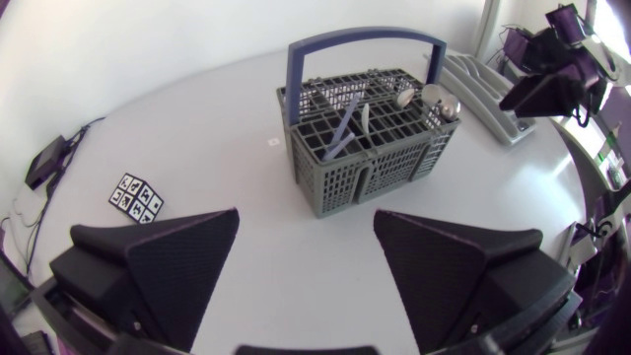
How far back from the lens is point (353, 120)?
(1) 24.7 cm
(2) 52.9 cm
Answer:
1
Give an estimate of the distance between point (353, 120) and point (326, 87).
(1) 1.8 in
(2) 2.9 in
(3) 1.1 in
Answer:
2
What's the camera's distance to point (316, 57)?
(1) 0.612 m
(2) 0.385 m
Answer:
1
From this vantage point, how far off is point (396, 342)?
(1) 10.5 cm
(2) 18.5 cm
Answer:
2
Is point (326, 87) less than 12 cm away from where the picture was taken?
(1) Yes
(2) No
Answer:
2
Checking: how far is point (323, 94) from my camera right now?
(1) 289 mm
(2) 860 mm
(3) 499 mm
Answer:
1
